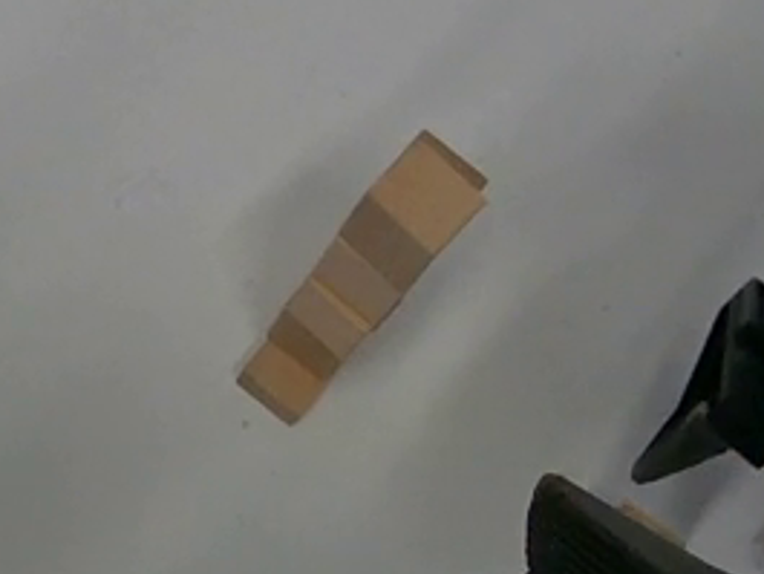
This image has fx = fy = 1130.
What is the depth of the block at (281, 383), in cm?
45.5
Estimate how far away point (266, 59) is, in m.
0.53
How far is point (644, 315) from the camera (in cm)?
52.4
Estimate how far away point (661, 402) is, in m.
0.51
